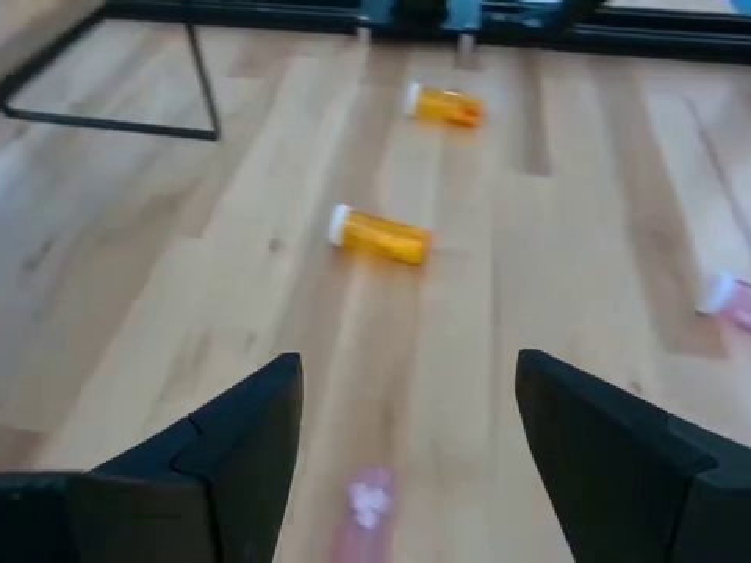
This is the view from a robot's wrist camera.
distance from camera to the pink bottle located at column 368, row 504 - 0.23 m
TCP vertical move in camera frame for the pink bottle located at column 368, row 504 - down
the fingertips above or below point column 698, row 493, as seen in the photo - above
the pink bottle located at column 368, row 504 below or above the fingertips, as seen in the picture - below
